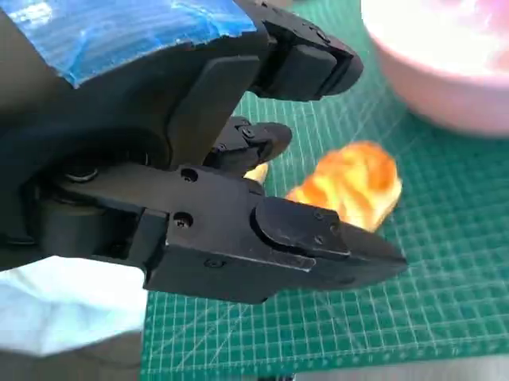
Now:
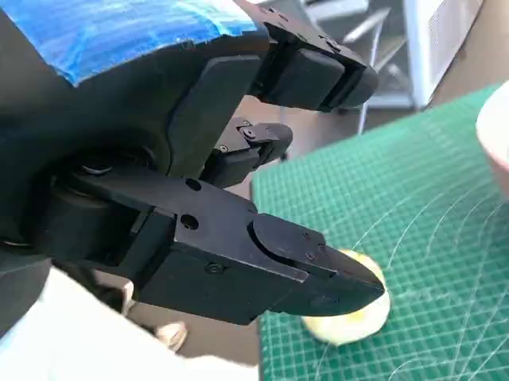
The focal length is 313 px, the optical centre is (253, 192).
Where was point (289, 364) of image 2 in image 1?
hidden
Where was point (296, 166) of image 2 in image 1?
hidden
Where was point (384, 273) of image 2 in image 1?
hidden
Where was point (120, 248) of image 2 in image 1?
on the gripper
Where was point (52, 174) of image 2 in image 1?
on the gripper
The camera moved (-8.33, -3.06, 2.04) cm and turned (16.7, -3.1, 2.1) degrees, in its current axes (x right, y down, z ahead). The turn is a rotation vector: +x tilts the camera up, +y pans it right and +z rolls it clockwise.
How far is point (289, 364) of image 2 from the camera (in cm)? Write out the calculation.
Same point in image 1: hidden, so can't triangulate
Depth by eye ≈ 26.7 cm
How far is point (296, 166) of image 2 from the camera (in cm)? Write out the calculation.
Same point in image 1: hidden, so can't triangulate
Depth by eye ≈ 46.0 cm
